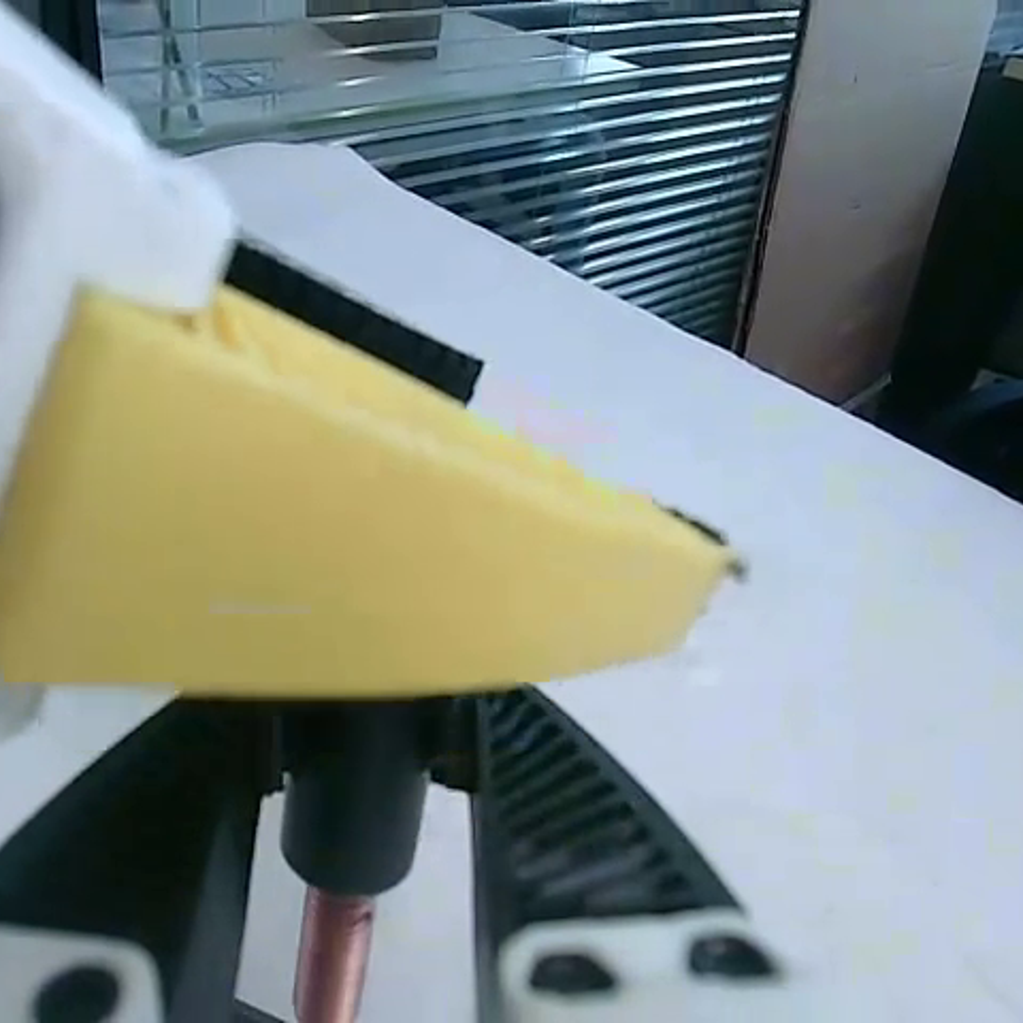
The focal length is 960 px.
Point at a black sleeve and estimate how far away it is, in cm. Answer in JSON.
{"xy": [354, 819], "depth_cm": 12.4}
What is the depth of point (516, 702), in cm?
11.5
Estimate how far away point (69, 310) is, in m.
0.061
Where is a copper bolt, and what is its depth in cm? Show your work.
Location: (331, 962)
Edge pixels: (300, 954), (367, 961)
Size in pixels = √((367 - 300)² + (961 - 954)²) = 67 px
Real size ≈ 1.0 cm
Depth = focal length × real size / size in pixels = 960 × 1.0 / 67 = 14.3 cm
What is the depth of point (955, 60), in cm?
135.6
